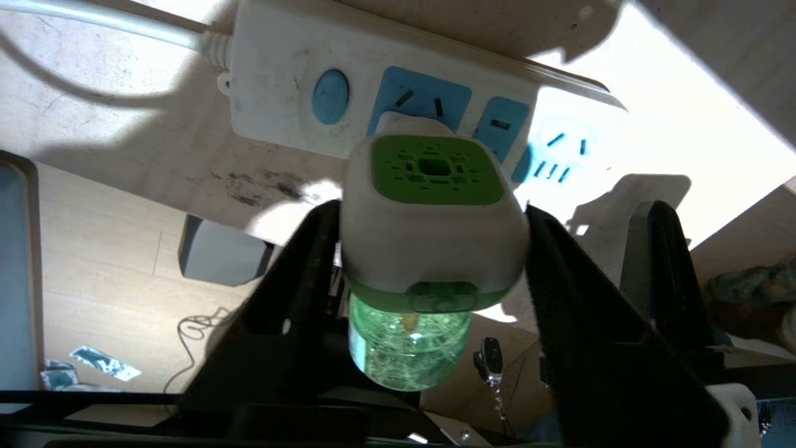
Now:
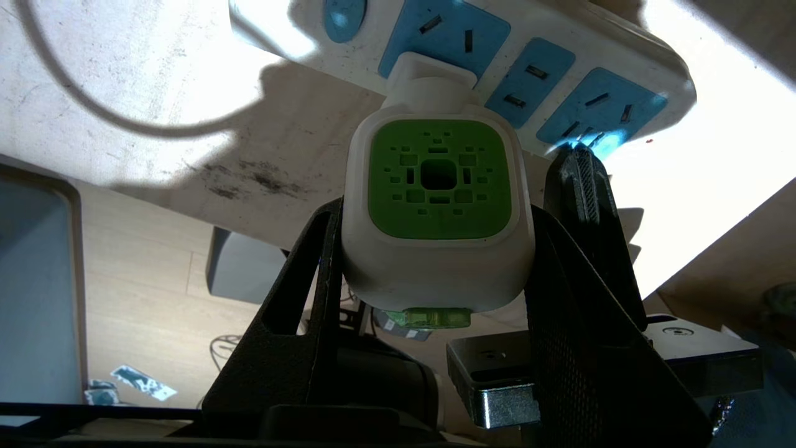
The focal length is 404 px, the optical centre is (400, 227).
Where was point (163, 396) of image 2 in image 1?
[126, 376]
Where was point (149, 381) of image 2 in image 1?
[112, 362]
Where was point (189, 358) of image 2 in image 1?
[155, 339]
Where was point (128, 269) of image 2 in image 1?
[90, 248]
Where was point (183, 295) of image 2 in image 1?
[151, 275]
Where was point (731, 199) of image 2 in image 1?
[700, 217]
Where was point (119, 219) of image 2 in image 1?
[81, 196]
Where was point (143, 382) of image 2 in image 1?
[105, 362]
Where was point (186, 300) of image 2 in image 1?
[154, 280]
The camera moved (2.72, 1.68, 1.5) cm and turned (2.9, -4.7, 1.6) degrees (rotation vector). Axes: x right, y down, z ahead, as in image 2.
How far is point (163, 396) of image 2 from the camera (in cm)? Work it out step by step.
Same point in image 1: (126, 376)
Lens distortion: small
With the camera's turn undone = (126, 376) rotated by (-2.9, 4.7, -1.6) degrees = (171, 399)
Disparity in x = 171 - 163 = 8 px, too small to triangulate
Depth ≈ 165.8 cm
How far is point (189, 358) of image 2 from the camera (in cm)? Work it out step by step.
Same point in image 1: (155, 339)
Lens distortion: small
With the camera's turn undone = (155, 339) rotated by (-2.9, 4.7, -1.6) degrees = (198, 362)
Disparity in x = 198 - 189 = 9 px, too small to triangulate
Depth ≈ 154.6 cm
